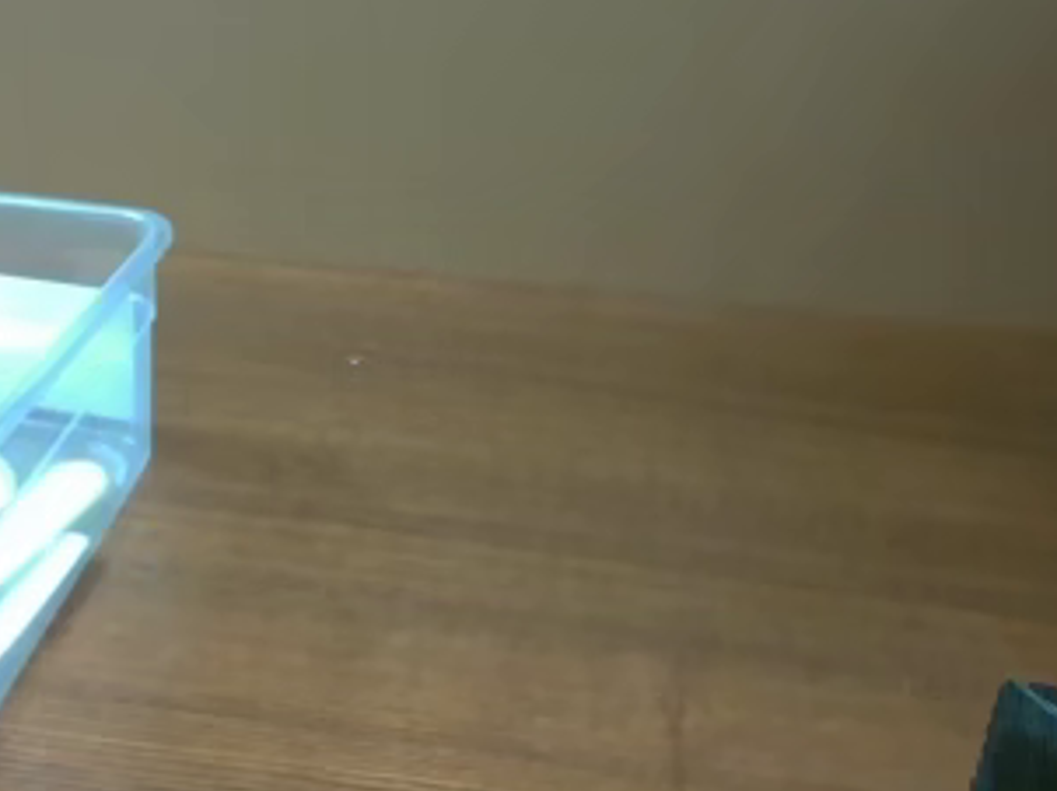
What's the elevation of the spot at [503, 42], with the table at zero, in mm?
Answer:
132 millimeters
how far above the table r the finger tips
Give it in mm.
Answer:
187 millimeters
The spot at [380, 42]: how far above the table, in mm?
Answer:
126 millimeters
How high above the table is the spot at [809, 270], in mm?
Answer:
23 millimeters
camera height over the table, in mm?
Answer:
260 millimeters
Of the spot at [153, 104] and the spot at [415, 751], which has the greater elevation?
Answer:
the spot at [153, 104]
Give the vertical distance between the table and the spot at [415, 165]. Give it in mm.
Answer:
62 millimeters
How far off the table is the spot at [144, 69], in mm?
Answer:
101 millimeters
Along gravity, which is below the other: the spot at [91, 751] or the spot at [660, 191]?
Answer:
the spot at [91, 751]
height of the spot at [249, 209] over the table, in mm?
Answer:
27 millimeters
